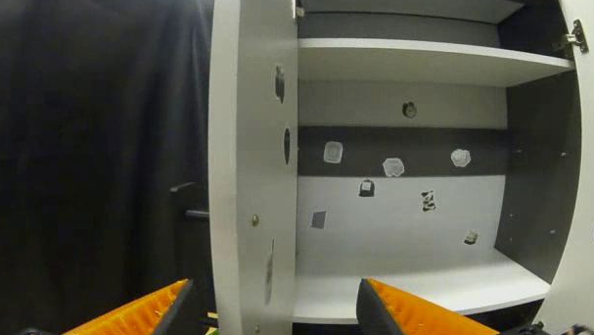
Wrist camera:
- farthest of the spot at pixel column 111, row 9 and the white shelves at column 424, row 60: The spot at pixel column 111, row 9
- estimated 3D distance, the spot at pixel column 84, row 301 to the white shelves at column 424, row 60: 93.0 cm
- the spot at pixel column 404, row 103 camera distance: 59.3 cm
